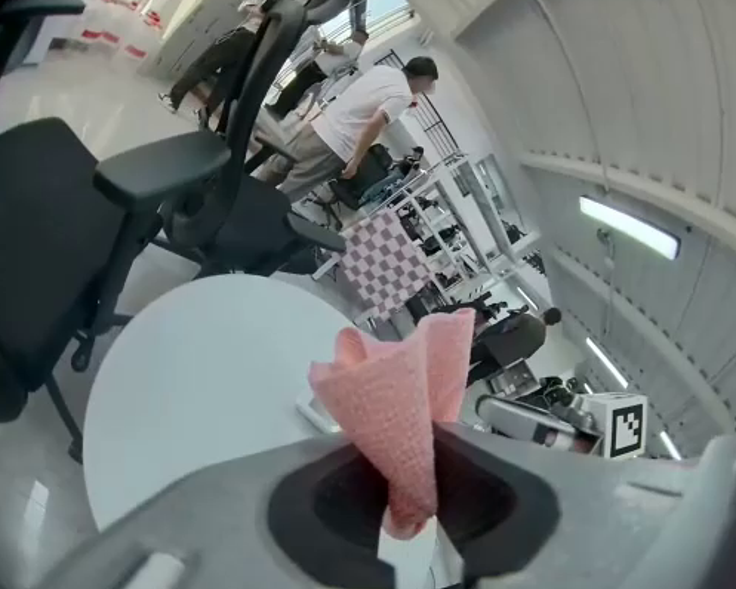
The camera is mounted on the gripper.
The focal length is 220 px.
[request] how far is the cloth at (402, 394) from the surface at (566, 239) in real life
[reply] The real-world distance between the surface at (566, 239) and the cloth at (402, 394) is approximately 425.9 cm.
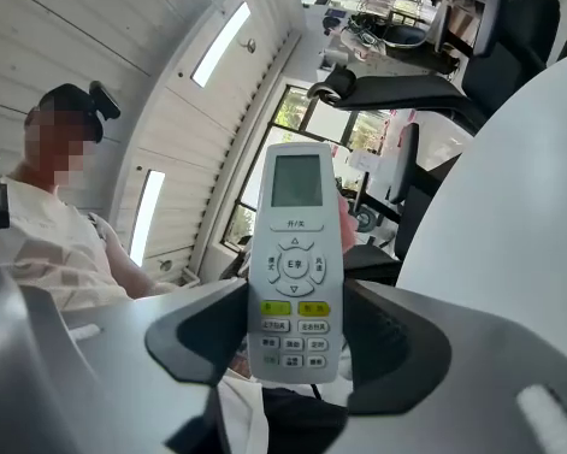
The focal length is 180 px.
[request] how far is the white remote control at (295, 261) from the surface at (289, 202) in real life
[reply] The real-world distance between the surface at (289, 202) and the white remote control at (295, 261) is approximately 3.2 cm.
